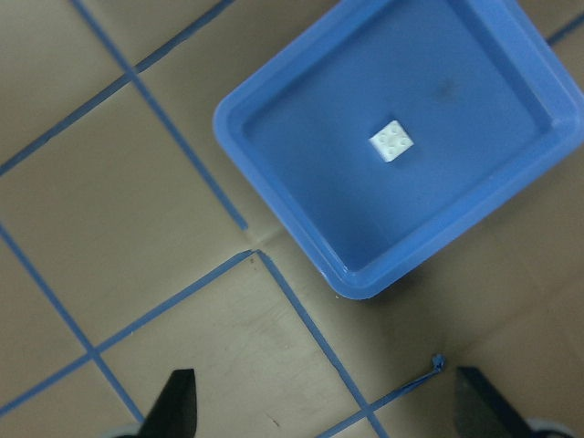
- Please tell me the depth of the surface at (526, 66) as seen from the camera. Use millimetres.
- 454 millimetres
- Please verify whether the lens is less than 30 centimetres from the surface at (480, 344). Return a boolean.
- False
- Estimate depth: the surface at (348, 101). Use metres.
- 0.472 metres
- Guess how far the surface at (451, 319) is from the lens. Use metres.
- 0.496 metres
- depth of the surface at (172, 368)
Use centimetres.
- 51.2 centimetres
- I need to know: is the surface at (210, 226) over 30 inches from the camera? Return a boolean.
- False
